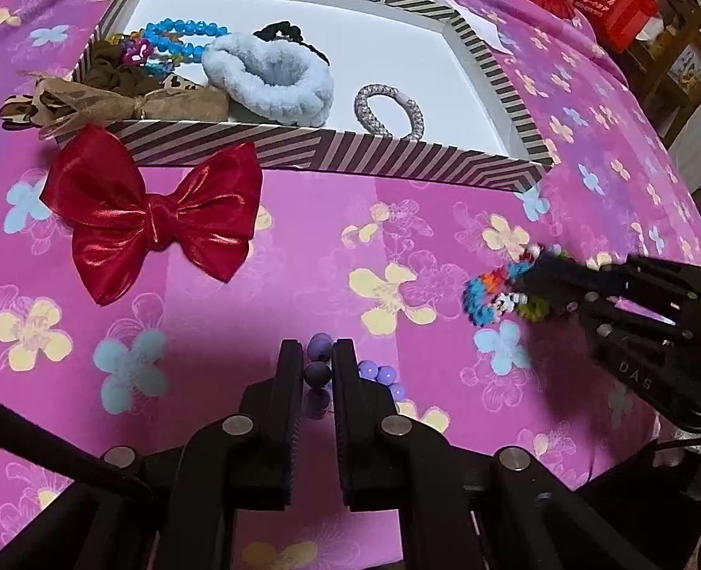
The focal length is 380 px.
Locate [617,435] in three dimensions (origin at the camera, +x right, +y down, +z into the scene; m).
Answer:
(0.208, 0.120, 0.227)

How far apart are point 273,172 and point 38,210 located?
14.1cm

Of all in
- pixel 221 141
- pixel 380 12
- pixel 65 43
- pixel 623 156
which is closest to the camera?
pixel 221 141

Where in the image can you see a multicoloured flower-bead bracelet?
[495, 292]

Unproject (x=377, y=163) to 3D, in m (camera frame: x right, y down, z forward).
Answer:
(0.017, -0.072, 0.221)

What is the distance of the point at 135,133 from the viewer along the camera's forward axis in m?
0.159

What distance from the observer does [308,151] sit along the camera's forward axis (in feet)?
0.661

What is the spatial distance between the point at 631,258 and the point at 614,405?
0.118 metres

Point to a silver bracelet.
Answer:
(389, 111)

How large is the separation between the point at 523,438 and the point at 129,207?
24.9 cm

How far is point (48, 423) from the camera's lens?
124 mm

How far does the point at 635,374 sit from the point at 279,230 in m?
0.195

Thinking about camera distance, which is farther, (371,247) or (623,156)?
(623,156)

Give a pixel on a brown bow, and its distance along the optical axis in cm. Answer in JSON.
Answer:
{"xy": [101, 104], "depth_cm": 13.7}

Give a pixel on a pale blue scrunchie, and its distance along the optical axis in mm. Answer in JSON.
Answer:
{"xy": [269, 78], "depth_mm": 203}

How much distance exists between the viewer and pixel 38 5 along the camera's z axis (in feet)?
0.626

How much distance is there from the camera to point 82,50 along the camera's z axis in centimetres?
20.3

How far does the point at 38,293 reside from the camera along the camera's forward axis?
14.2 centimetres

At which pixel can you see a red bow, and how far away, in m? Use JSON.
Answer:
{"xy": [157, 214], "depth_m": 0.160}

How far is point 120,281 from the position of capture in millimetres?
156

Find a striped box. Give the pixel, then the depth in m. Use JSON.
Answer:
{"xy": [319, 149], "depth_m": 0.201}

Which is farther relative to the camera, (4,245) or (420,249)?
(420,249)

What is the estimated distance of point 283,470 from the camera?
0.073 m
